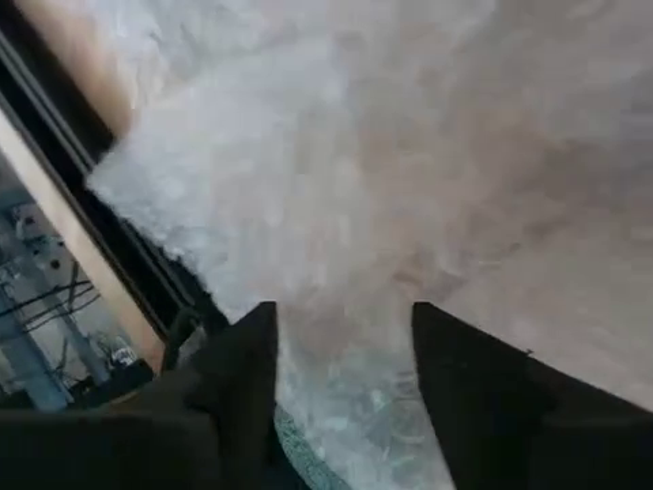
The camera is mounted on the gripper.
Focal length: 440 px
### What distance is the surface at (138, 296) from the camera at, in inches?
Approximately 10 inches

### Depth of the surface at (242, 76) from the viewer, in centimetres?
Approximately 18 centimetres

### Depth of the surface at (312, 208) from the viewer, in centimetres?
Approximately 18 centimetres

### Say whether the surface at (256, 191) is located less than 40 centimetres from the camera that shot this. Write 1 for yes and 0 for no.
1

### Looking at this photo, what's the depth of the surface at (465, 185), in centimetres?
Approximately 13 centimetres

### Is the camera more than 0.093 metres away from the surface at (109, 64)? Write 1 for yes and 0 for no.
1

